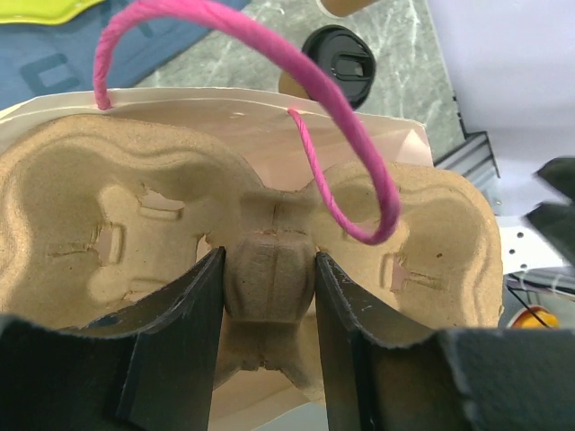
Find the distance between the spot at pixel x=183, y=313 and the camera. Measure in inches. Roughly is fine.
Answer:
3 in or so.
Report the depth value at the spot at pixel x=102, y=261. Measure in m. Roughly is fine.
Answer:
Looks like 0.16 m.
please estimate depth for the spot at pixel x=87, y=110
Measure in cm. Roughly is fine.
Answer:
Around 13 cm.
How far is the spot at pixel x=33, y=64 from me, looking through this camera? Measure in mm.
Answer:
315 mm from the camera.
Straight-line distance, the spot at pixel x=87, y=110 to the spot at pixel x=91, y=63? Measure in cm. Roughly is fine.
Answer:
Just about 27 cm.
